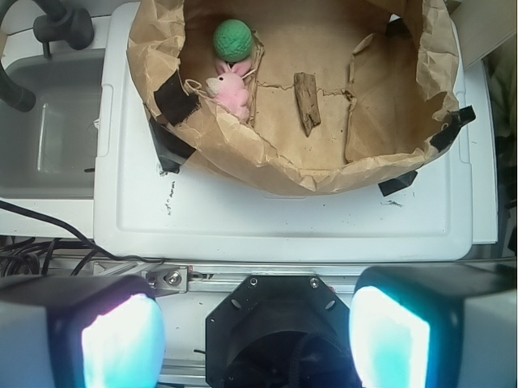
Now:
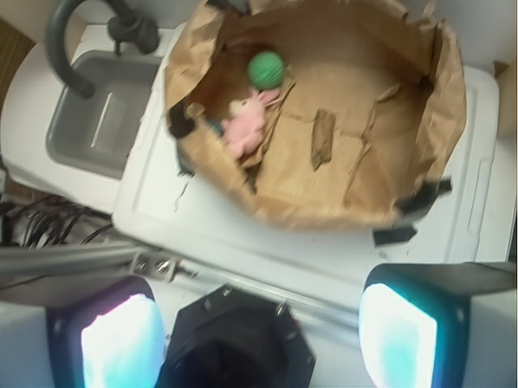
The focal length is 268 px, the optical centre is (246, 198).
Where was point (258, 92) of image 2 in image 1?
[229, 66]
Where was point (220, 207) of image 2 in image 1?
[219, 198]
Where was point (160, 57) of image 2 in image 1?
[102, 48]
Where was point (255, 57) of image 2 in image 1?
[220, 28]
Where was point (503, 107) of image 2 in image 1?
[461, 42]
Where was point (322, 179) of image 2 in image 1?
[317, 142]
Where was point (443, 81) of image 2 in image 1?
[432, 18]
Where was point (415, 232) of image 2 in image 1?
[416, 175]
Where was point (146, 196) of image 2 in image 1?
[129, 207]
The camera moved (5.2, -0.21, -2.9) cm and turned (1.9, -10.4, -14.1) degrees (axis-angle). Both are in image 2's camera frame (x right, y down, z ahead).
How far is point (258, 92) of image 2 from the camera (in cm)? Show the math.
Match in image 1: (229, 66)
Lens distortion: small
Without the rotation = (229, 66) rotated by (-1.9, 10.4, 14.1) degrees = (309, 81)
Shift in x = 309 − 258 = 51 px
Pixels from centre = 309 − 246 = 63 px
Depth = (focal length × move right − pixels from centre × move ahead) ÷ shift = (268 × 5.2 − 63 × (-2.9)) ÷ 51 = (1393.6 − (-182.7)) ÷ 51 = 1576.3 ÷ 51 = 30.9 cm
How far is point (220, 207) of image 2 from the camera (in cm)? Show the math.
Match in image 1: (219, 198)
Lens distortion: small
Without the rotation = (219, 198) rotated by (-1.9, 10.4, 14.1) degrees = (267, 206)
Shift in x = 267 − 220 = 47 px
Pixels from centre = 267 − 246 = 21 px
Depth = (focal length × move right − pixels from centre × move ahead) ÷ shift = (268 × 5.2 − 21 × (-2.9)) ÷ 47 = (1393.6 − (-60.9)) ÷ 47 = 1454.5 ÷ 47 = 30.9 cm
